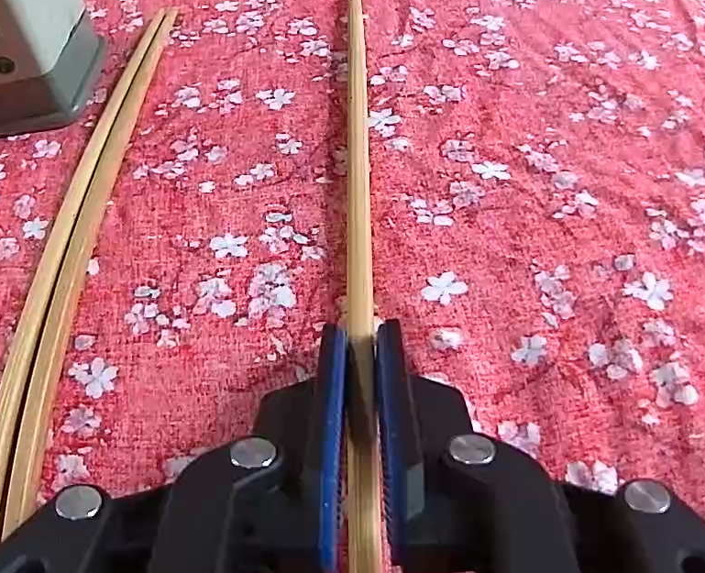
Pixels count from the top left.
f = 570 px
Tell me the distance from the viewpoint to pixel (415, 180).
16.2 centimeters

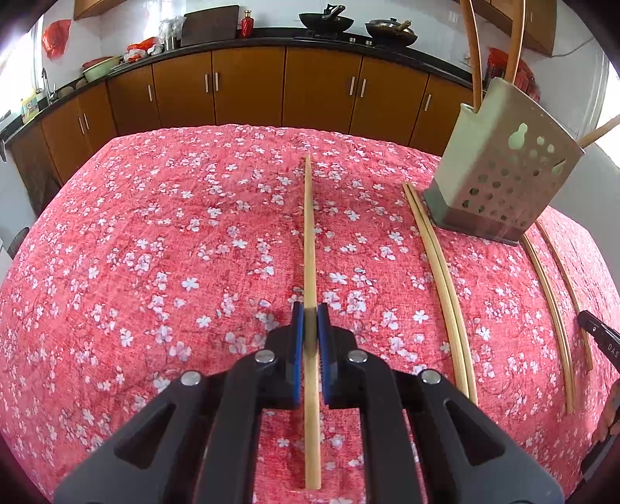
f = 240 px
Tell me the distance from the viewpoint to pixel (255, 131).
27.2 centimeters

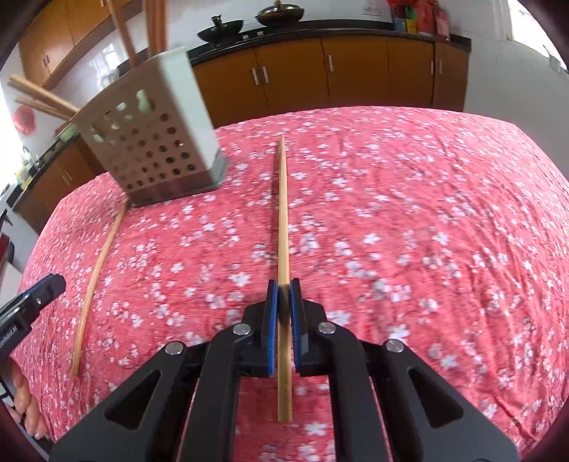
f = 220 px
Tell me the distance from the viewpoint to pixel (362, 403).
4.0 centimeters

